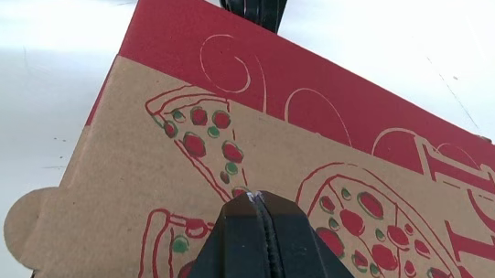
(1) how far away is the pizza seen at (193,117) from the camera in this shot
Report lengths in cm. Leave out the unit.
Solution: 11.6
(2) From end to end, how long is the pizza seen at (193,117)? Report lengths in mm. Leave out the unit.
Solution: 36
